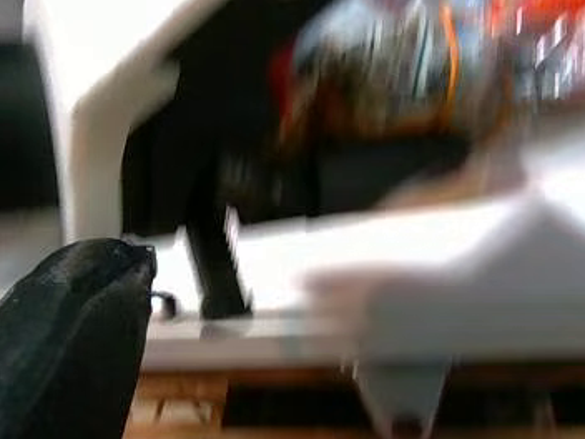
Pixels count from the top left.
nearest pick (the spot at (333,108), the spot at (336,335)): The spot at (333,108)
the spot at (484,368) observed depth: 27.9 centimetres
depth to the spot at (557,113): 14.3 centimetres
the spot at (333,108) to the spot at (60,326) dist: 8.8 centimetres
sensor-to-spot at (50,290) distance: 7.5 centimetres
